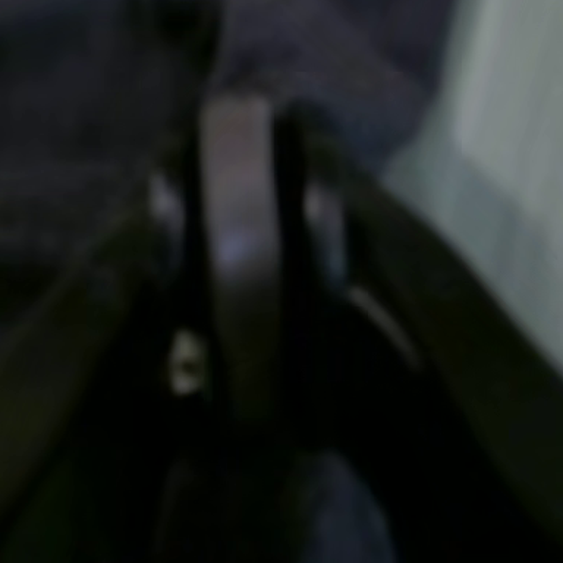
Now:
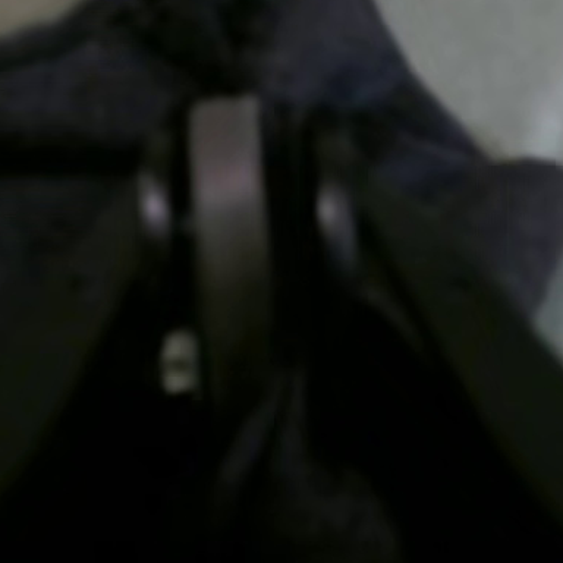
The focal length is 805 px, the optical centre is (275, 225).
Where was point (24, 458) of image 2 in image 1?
on the gripper
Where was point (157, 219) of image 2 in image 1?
on the gripper
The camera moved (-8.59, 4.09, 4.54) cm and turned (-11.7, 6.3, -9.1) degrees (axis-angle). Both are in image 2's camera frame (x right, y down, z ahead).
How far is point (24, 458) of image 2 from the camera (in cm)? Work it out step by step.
Same point in image 1: it moves with the camera, so can't triangulate
Depth by eye ≈ 6.3 cm
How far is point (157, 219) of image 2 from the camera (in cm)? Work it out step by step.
Same point in image 1: it moves with the camera, so can't triangulate
Depth by eye ≈ 9.8 cm
